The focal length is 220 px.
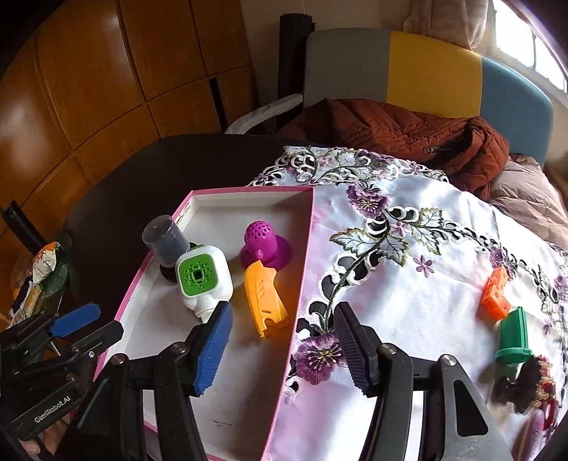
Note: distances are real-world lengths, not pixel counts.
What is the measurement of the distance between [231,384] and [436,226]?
0.300 m

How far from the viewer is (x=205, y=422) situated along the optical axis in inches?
5.24

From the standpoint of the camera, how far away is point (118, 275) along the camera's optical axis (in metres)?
0.259

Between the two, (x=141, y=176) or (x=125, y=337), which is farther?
(x=141, y=176)

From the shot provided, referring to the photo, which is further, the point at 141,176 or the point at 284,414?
the point at 141,176

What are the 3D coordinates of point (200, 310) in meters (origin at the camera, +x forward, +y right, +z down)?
(0.173, -0.071, 0.053)

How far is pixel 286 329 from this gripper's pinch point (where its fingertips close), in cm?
6.2

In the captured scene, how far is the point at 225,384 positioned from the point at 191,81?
46.90 inches

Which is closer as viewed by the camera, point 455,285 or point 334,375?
point 334,375

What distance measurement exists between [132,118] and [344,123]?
2.742ft

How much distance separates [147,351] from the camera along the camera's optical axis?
178 mm

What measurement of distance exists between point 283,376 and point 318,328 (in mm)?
66

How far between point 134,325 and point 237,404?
0.150 meters

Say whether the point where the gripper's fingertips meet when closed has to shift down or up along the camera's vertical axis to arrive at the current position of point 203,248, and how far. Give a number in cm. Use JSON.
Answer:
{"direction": "up", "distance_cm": 3.6}

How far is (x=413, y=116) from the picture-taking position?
0.518 meters

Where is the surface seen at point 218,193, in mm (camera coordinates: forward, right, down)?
(296, -92, -78)

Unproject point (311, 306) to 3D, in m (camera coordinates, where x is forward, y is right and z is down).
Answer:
(0.201, 0.027, 0.055)

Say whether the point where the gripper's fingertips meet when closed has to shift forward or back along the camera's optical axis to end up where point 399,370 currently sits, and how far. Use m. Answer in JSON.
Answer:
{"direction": "back", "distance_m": 0.072}

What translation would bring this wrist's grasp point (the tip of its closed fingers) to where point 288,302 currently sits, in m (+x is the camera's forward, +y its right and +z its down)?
(0.070, 0.004, 0.014)

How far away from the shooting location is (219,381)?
0.520 ft

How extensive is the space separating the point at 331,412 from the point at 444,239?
0.783 ft

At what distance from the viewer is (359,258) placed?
23.1cm

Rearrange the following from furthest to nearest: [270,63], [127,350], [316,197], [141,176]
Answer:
[270,63] > [141,176] > [316,197] > [127,350]

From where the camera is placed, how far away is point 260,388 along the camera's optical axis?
15.2 centimetres

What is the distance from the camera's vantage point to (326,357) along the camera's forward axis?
167 millimetres

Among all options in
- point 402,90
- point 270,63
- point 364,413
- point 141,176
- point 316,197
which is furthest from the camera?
point 270,63

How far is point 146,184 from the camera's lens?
1.398ft
